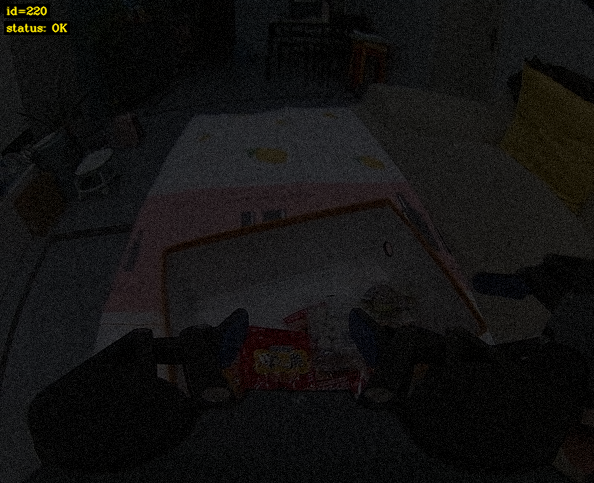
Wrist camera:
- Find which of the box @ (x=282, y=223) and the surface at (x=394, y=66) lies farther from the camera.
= surface at (x=394, y=66)
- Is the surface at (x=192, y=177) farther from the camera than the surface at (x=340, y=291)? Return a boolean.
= true
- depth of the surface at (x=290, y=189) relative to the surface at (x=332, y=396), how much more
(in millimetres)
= 487
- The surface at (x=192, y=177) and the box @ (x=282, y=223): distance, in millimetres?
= 373
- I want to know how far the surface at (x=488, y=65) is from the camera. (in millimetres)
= 1780
